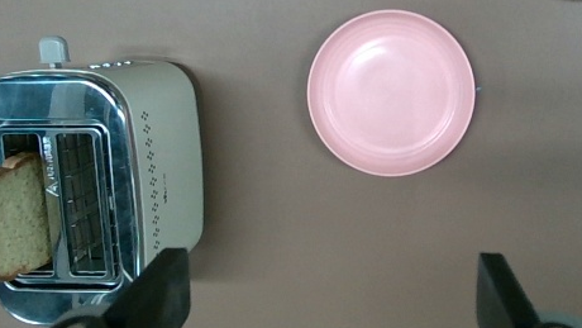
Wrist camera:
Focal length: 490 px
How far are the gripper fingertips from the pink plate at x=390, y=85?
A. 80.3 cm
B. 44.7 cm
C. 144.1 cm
B

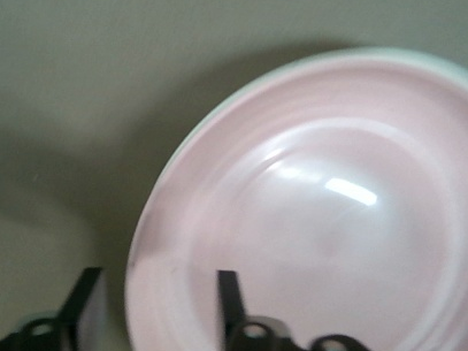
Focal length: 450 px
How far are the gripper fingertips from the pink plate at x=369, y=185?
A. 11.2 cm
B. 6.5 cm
A

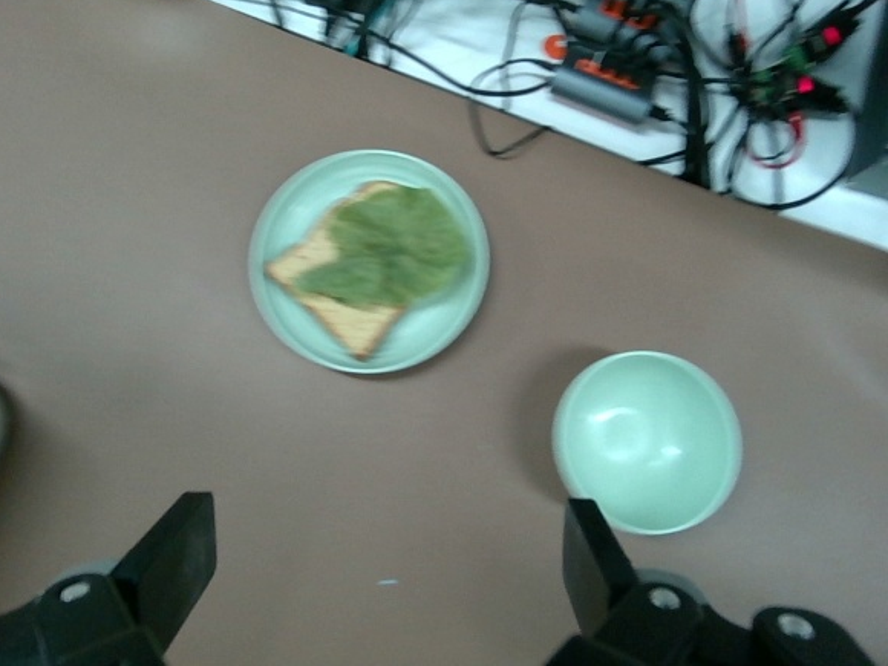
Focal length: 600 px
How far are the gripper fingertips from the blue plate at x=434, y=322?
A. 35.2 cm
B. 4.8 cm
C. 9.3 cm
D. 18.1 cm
A

